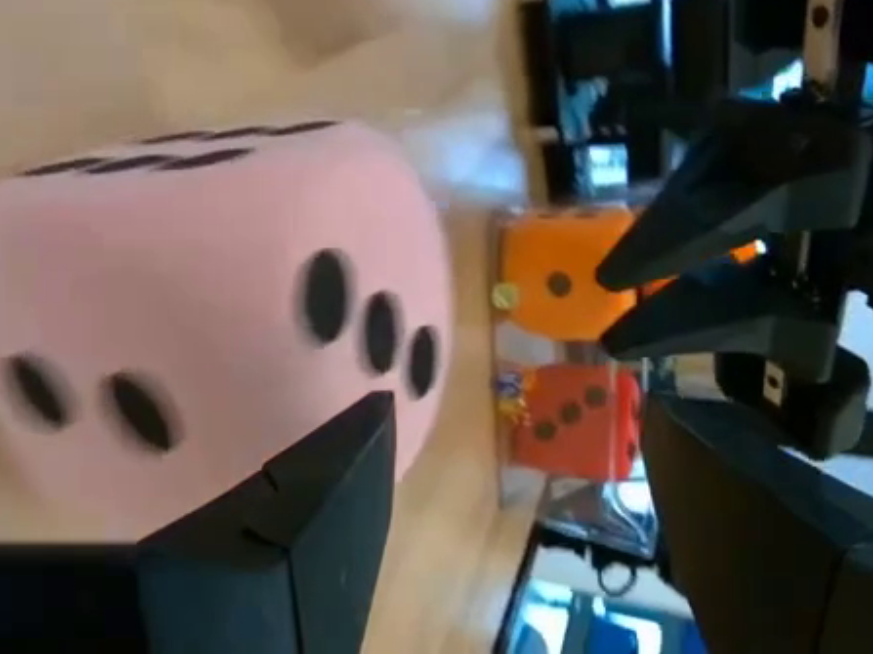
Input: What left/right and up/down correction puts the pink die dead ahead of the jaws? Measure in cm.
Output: left 5.2cm / up 2.4cm
